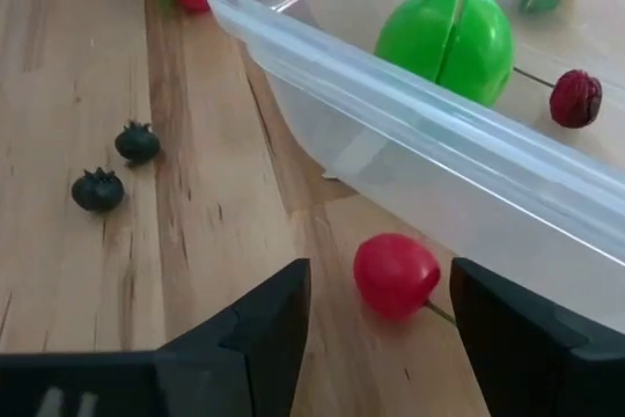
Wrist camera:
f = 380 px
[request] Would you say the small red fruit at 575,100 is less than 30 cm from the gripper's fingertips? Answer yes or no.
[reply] Yes.
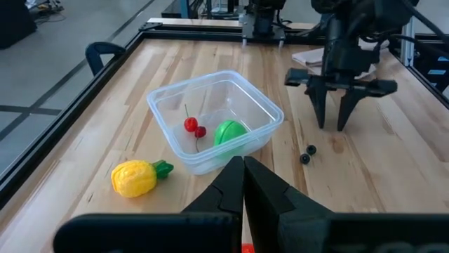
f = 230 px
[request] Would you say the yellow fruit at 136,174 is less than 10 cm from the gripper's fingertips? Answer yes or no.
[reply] No.
